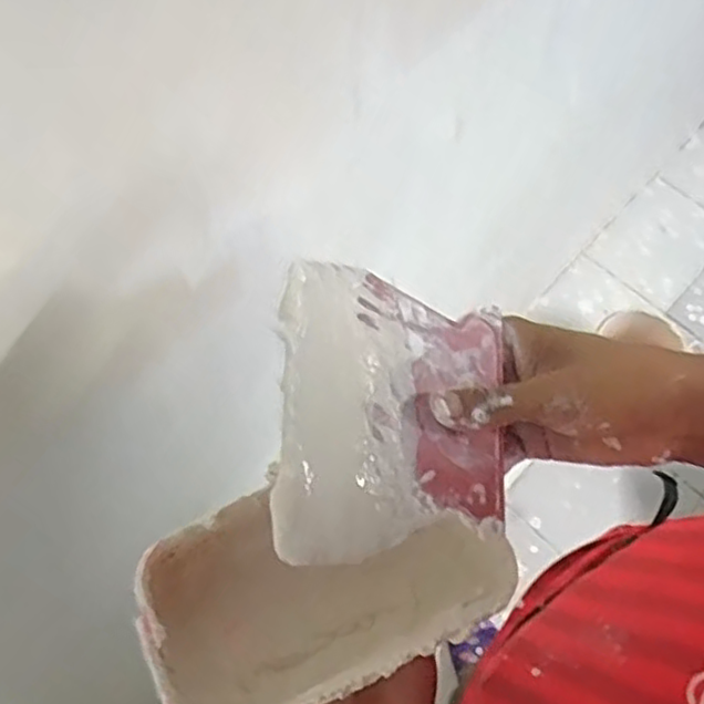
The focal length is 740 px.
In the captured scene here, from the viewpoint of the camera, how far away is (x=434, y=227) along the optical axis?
171.3cm

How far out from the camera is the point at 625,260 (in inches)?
64.99

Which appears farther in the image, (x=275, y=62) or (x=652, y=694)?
(x=275, y=62)

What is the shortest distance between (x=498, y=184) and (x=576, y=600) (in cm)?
135.4

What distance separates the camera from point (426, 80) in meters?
1.59

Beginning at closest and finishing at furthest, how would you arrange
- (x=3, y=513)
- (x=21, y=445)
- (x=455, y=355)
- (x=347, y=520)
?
(x=347, y=520), (x=455, y=355), (x=3, y=513), (x=21, y=445)

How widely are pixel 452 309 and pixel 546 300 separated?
0.22 m

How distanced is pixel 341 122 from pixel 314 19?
221 millimetres

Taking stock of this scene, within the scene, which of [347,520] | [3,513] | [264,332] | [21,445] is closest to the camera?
[347,520]

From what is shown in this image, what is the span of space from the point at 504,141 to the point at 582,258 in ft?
1.05

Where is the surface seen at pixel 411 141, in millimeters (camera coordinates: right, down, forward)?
(133, -473, 1654)

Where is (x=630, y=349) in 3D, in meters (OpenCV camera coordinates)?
(0.129, -0.001, 0.341)

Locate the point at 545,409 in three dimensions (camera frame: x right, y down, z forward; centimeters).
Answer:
(8.3, 2.5, 31.8)

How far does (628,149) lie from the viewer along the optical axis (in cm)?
170.1

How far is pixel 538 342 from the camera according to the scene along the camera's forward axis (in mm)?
346

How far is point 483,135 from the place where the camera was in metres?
1.67

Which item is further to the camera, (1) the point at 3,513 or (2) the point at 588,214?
(2) the point at 588,214

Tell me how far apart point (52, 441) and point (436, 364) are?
1.32 meters

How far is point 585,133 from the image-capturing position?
168.7cm

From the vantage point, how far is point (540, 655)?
1.397 ft

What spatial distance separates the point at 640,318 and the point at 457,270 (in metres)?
0.44

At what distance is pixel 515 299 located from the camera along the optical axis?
166.0cm

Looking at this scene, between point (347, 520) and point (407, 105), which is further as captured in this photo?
point (407, 105)
